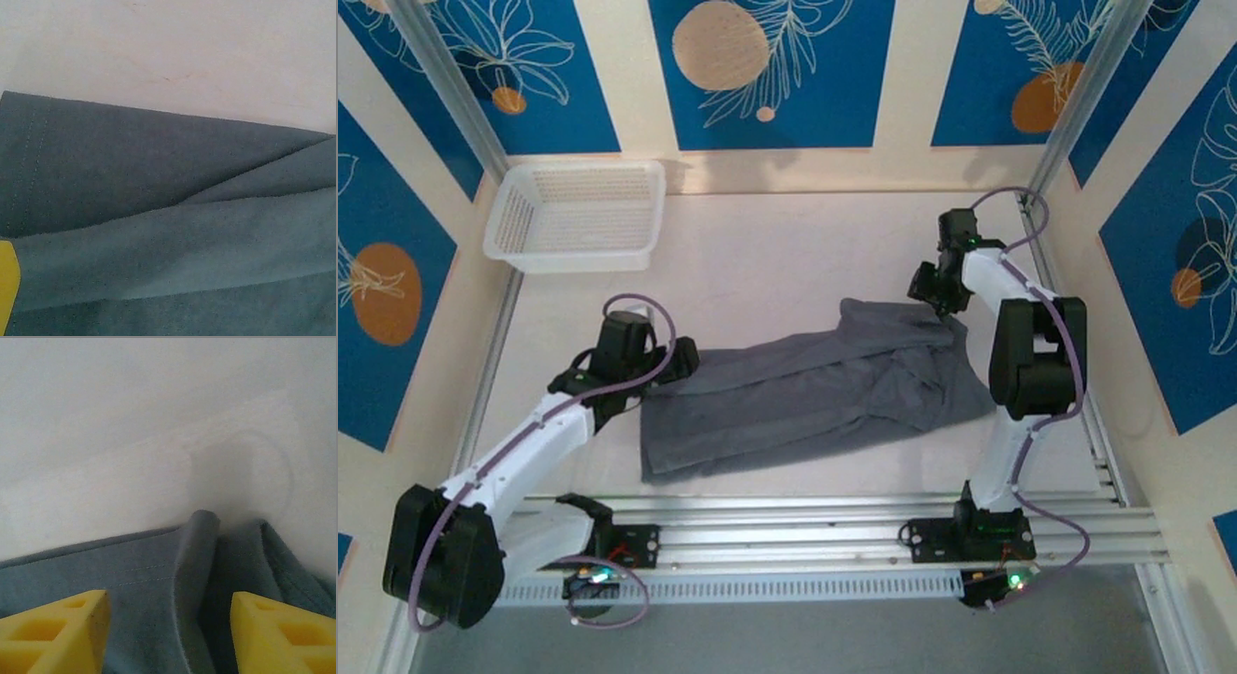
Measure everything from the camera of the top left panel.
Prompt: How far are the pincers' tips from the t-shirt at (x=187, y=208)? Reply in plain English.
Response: Measured from the fingertips, the t-shirt at (x=187, y=208) is 8.8 cm away.

